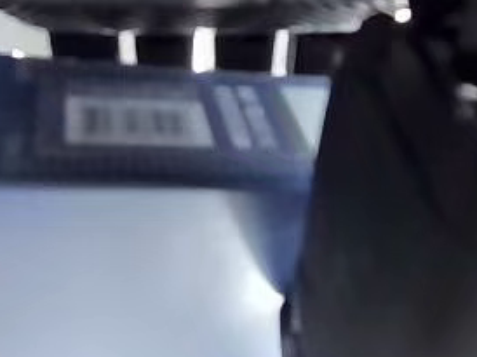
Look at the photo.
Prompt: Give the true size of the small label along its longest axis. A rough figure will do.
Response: 2 cm.

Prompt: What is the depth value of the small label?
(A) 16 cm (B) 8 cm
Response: (B)

